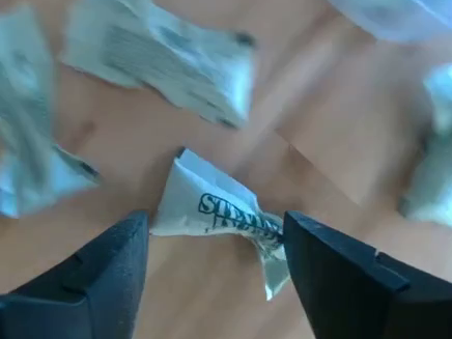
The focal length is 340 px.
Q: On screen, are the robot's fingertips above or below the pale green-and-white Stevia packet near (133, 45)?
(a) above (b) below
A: (b)
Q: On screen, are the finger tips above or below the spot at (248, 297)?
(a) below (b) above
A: (b)
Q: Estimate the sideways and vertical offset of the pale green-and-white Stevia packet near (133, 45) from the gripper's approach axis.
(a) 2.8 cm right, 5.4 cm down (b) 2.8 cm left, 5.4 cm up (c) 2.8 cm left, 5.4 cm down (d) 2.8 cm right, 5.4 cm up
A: (b)
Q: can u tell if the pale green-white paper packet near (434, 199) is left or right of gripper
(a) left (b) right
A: (b)
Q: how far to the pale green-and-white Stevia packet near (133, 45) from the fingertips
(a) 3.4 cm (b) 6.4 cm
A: (b)
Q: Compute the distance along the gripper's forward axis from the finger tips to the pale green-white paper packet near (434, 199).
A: 1.2 cm.
